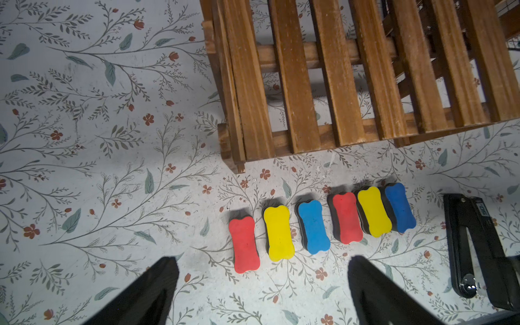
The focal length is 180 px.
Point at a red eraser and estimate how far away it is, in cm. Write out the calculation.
Position in the image: (241, 226)
Edge pixels: (233, 246), (255, 242)
Size in pixels = sqrt((255 - 233)^2 + (246 - 242)^2) = 22 px
Real size ≈ 3.1 cm
Depth = focal length * real size / size in pixels = 180 * 3.1 / 22 = 25.4 cm
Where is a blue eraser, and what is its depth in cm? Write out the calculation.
Position in the image: (317, 241)
Edge pixels: (301, 229), (324, 224)
Size in pixels = sqrt((324 - 301)^2 + (229 - 224)^2) = 24 px
Real size ≈ 3.5 cm
Depth = focal length * real size / size in pixels = 180 * 3.5 / 24 = 26.2 cm
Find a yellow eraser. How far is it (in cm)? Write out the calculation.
Position in the image: (280, 247)
Edge pixels: (267, 235), (290, 231)
Size in pixels = sqrt((290 - 267)^2 + (235 - 231)^2) = 23 px
Real size ≈ 3.4 cm
Depth = focal length * real size / size in pixels = 180 * 3.4 / 23 = 26.6 cm
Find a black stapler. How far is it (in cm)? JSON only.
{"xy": [466, 212], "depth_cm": 28.7}
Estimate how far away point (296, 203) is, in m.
0.29
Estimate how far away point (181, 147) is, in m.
0.28
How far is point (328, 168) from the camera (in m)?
0.30
